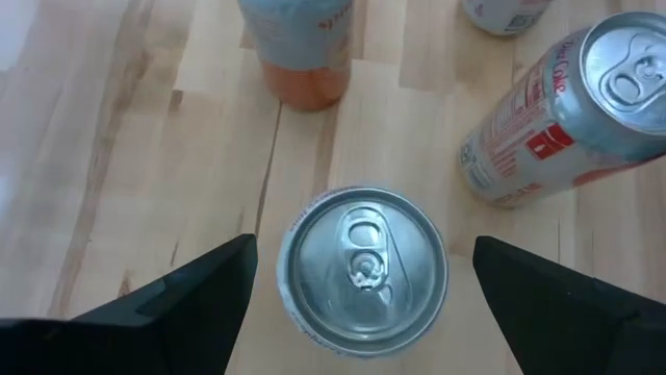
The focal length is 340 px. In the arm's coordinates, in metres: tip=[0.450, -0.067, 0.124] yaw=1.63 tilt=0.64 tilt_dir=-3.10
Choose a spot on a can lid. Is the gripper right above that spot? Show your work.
Can lid: at (622, 56)
Going straight down, the gripper lands at: (365, 251)
Offset right in the image: about 0.103 m
Offset up in the image: about 0.074 m
Image right, in the arm's axes = (cos(yaw), sin(yaw)) = (cos(1.63), sin(1.63)) = (-0.059, 0.998)
Image up, in the arm's axes = (-sin(yaw), cos(yaw)) = (-0.998, -0.059)
Move = offset right * image right + offset up * image up = 0.103 * (-0.059, 0.998) + 0.074 * (-0.998, -0.059) = (-0.080, 0.098) m
Target = tip + move = (0.450, -0.067) + (-0.080, 0.098) = (0.370, 0.031) m
Distance to move = sqrt((-0.080)^2 + 0.098^2) = 0.127 m
Lined up (within 0.02 m)? 0.127 >= 0.02, so no
